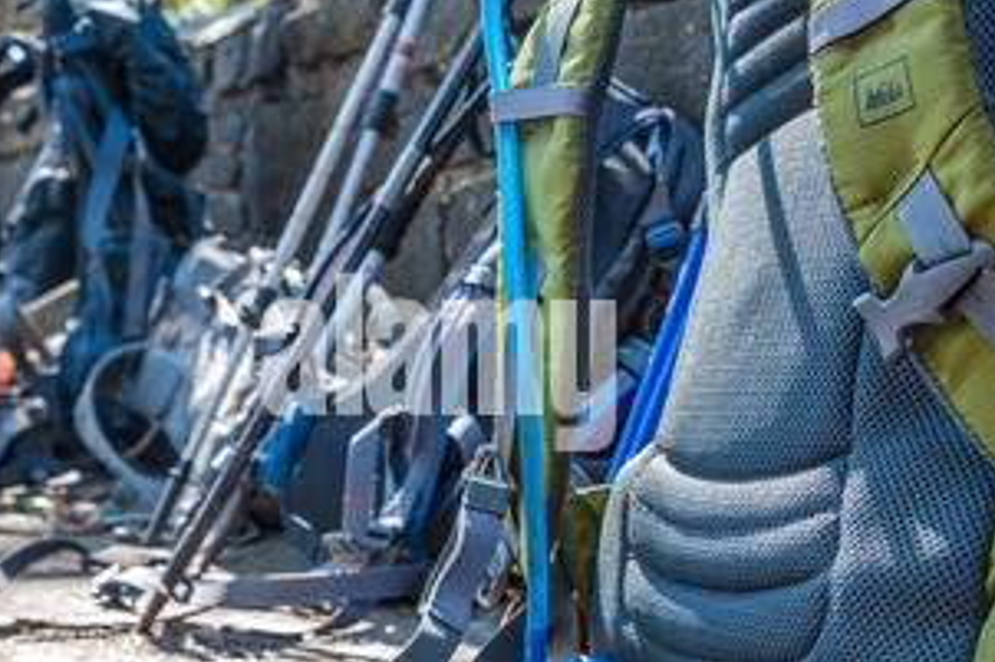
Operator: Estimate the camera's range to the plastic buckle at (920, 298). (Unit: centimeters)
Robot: That's 91.4 centimeters.
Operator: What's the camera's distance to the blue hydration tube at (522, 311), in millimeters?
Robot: The camera is 1193 millimeters from the blue hydration tube at (522, 311).
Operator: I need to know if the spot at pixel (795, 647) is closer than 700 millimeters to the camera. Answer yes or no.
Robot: No
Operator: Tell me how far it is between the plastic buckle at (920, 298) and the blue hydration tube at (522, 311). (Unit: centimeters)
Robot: Estimated: 32.5 centimeters.
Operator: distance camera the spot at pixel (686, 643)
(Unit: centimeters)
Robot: I'd say 107.1 centimeters.
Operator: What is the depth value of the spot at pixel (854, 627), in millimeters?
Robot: It's about 953 millimeters away.
